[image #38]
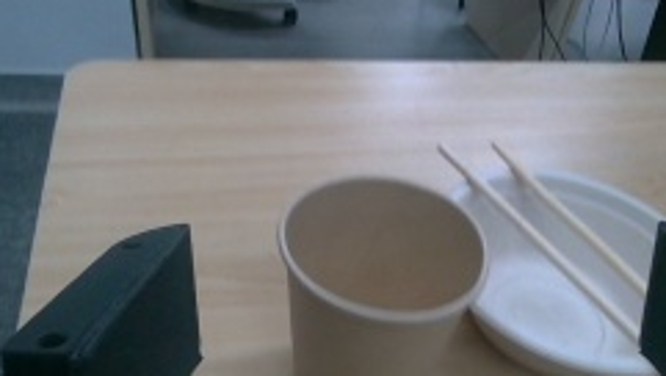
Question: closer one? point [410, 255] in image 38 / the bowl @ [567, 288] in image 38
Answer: point [410, 255] in image 38

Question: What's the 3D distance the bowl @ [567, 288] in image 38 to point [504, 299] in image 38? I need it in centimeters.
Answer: around 4.1 cm

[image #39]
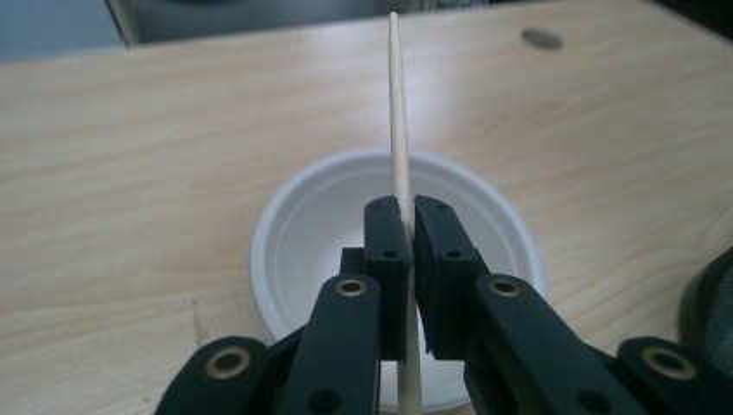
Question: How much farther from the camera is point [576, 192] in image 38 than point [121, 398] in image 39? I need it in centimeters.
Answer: 15.1 cm

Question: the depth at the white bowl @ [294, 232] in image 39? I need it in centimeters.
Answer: around 18.4 cm

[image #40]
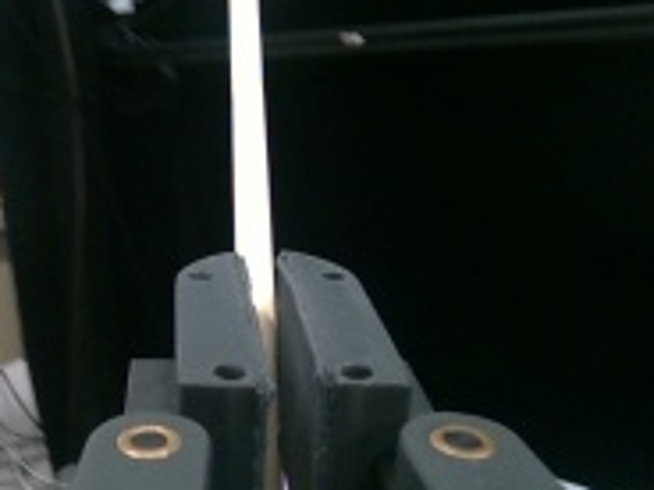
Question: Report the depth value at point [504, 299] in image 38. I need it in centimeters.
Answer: around 29.3 cm

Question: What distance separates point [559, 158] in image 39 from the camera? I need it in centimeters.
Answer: around 29.2 cm

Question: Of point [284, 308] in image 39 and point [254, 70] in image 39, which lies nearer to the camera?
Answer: point [284, 308] in image 39

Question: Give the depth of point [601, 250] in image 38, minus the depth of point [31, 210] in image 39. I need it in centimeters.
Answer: 6.1 cm

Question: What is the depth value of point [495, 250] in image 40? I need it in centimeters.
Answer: around 124.4 cm

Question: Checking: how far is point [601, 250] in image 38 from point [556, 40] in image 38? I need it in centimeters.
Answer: around 162.5 cm

